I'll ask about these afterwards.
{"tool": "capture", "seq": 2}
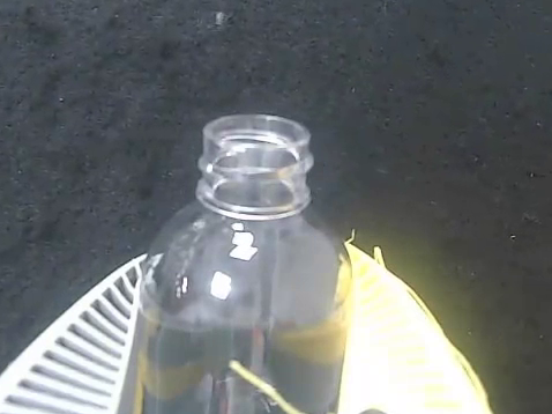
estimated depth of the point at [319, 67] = 250 millimetres
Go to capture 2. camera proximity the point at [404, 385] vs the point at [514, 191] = the point at [404, 385]
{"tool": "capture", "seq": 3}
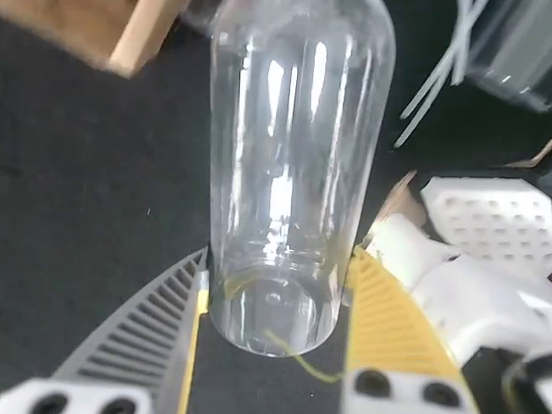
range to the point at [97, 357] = 95 millimetres
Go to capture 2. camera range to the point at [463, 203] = 218 millimetres
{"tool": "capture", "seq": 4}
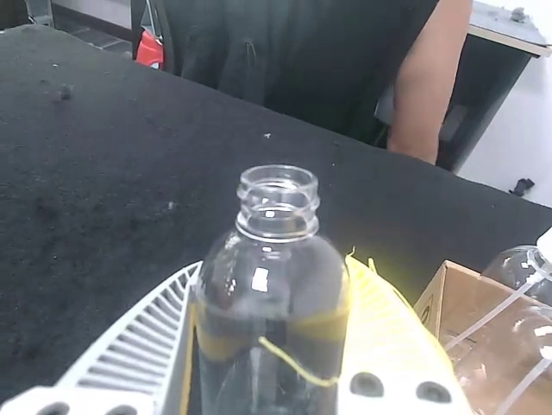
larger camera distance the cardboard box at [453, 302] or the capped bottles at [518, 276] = the cardboard box
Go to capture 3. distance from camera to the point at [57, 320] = 232 millimetres
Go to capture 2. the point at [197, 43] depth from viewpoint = 249 millimetres
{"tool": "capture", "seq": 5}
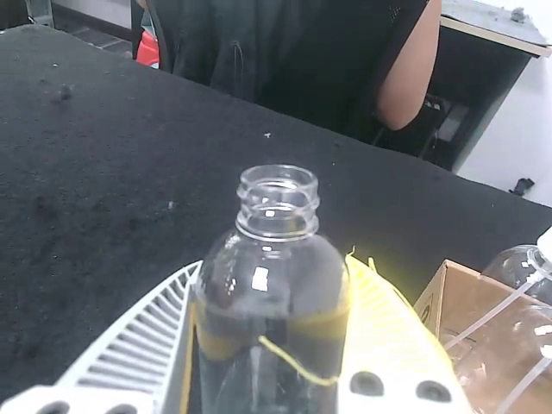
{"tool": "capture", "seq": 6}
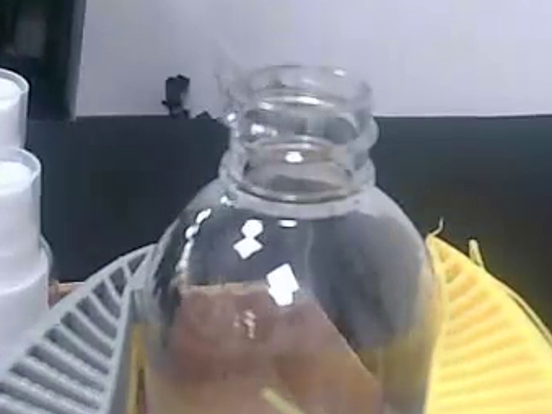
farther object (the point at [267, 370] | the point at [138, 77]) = the point at [138, 77]
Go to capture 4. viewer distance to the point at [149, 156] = 344 millimetres
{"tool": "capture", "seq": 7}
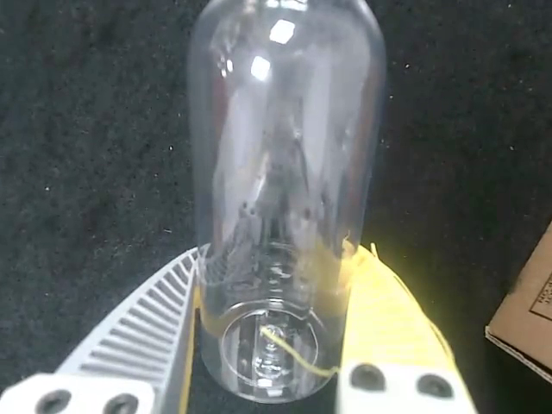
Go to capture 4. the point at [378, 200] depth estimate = 364 millimetres
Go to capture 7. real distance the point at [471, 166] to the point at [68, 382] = 146 millimetres
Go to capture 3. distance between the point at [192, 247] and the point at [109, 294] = 58 millimetres
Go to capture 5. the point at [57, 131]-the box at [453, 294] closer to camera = the box at [453, 294]
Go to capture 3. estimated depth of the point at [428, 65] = 186 millimetres
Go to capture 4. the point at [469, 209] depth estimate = 383 millimetres
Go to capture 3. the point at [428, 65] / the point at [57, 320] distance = 242 millimetres
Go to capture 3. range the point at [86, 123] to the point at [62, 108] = 11 millimetres
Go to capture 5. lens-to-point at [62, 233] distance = 259 millimetres
